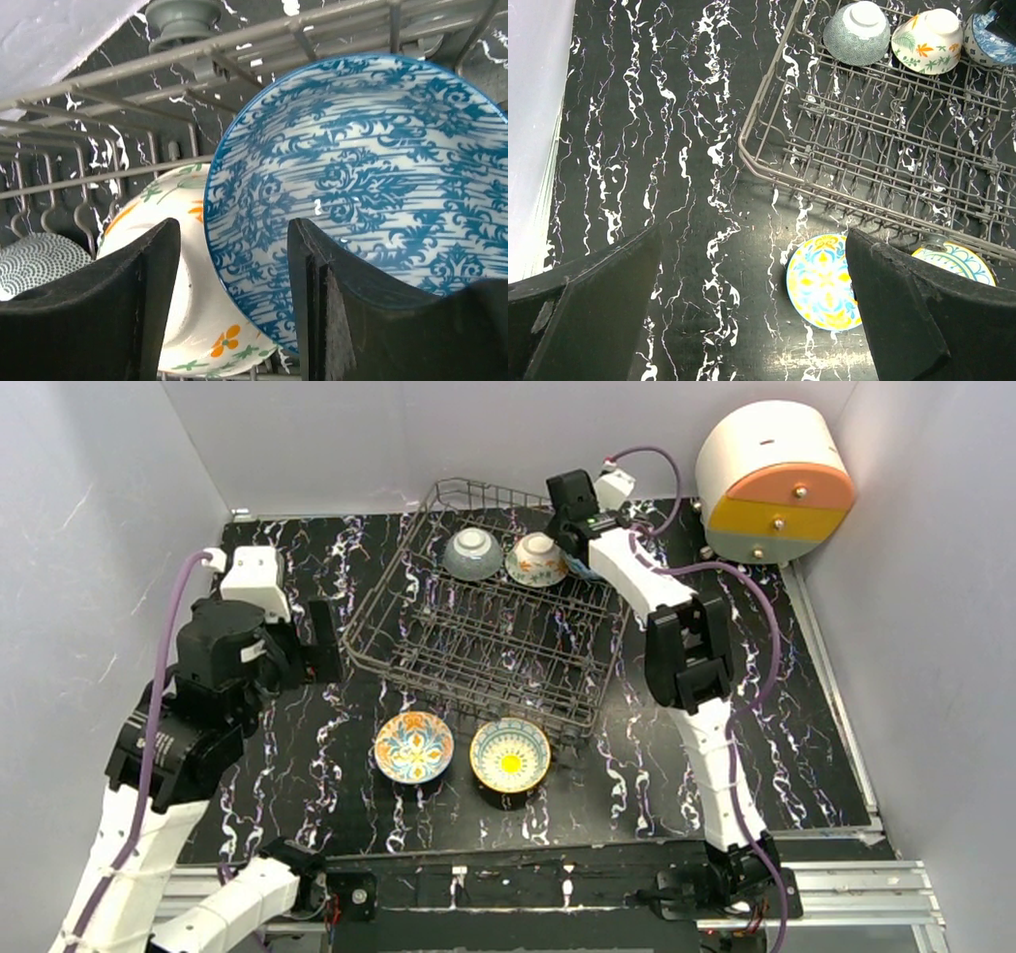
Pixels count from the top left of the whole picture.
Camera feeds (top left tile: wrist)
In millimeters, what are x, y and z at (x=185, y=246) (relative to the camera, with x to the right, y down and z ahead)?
(-30, 25, 166)

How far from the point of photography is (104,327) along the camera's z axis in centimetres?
7.8

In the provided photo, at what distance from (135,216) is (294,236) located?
0.08 m

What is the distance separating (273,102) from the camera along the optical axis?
141 mm

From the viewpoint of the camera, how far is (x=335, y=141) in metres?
0.16

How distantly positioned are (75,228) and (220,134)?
12.6cm

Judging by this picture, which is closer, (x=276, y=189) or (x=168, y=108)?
(x=276, y=189)

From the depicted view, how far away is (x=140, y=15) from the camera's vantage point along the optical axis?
242mm

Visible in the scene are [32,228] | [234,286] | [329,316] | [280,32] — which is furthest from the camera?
[32,228]

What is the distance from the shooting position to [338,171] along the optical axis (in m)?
0.17

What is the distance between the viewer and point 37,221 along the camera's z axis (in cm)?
27.6

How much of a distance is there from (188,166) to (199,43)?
99 millimetres

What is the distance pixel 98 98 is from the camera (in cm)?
15.3

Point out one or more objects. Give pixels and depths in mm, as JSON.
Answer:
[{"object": "blue bowl", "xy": [380, 189], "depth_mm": 165}]

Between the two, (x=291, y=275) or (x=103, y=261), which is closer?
(x=103, y=261)

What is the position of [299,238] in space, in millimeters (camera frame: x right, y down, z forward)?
(16, 16, 132)

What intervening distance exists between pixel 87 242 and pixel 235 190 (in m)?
0.15

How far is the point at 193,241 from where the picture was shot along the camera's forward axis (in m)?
0.17
